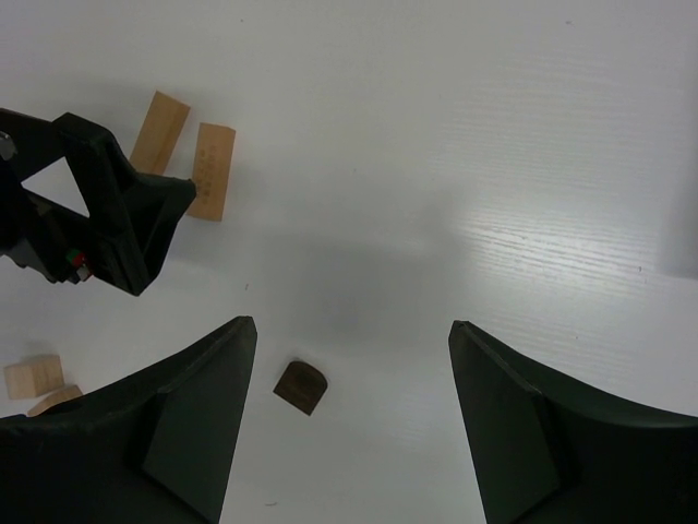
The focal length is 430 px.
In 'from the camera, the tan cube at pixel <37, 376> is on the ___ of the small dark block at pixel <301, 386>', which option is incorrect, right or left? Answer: Right.
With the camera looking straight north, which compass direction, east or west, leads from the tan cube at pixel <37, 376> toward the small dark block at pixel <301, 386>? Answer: East.
